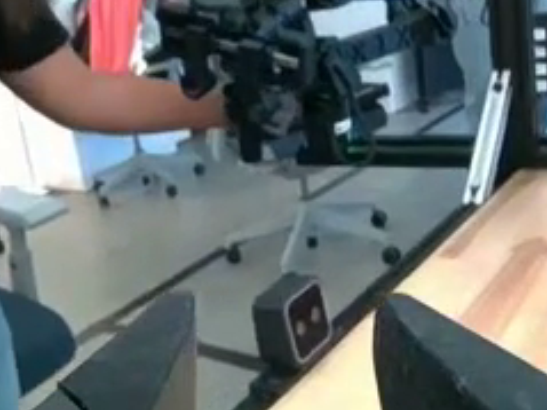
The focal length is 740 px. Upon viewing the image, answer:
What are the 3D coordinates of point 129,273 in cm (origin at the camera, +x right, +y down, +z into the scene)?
(-62.8, 29.7, 321.8)

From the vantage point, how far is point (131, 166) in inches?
176.47

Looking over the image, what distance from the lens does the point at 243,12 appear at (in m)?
0.809

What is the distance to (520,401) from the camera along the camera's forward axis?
73mm

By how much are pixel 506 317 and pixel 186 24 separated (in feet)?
1.516

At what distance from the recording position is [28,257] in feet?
5.188

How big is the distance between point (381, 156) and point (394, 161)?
2.0cm

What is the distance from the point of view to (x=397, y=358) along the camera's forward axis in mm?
95

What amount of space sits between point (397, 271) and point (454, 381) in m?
0.538

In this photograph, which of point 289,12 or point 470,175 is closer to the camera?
point 470,175

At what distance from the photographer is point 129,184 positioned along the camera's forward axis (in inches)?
176.83

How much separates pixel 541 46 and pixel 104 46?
11.635 feet

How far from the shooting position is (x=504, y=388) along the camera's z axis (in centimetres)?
7.6

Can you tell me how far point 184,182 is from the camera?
437.1 centimetres

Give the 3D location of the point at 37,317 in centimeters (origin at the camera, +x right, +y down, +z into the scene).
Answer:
(-45.1, 21.4, 140.6)

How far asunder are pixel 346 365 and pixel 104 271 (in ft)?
9.482

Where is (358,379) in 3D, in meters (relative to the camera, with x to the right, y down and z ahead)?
(0.052, 0.108, 0.470)

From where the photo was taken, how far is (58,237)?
12.501 feet

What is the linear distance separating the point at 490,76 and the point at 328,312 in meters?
0.373
